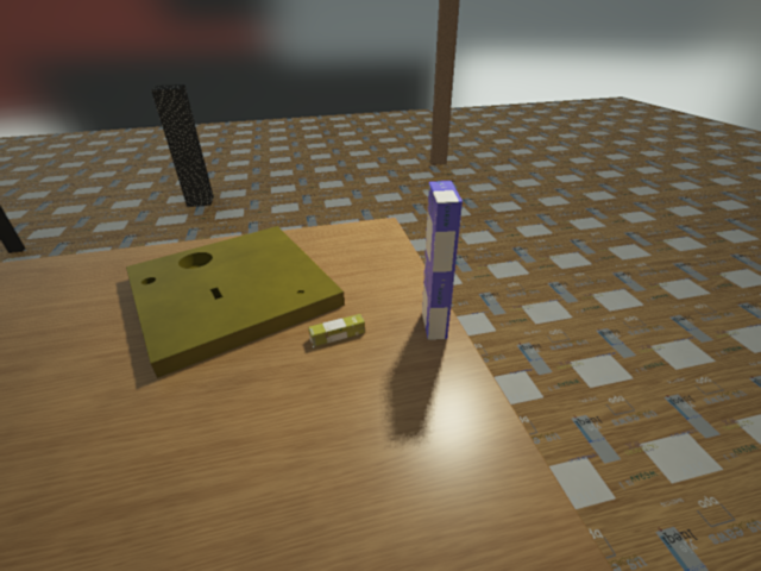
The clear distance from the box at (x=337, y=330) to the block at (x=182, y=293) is 3.0 centimetres.
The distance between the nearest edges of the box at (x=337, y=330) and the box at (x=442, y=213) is 6.6 centimetres.
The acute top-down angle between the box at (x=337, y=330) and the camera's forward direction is 69 deg.
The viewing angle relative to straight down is 55 deg.
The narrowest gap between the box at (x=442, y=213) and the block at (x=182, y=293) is 9.2 centimetres.
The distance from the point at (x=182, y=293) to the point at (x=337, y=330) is 19.6 centimetres.
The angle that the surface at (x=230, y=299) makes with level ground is 0 deg.
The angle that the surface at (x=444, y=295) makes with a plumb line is 0 deg.
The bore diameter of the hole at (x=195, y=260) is 4.3 centimetres.
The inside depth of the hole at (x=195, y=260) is 1.9 centimetres.
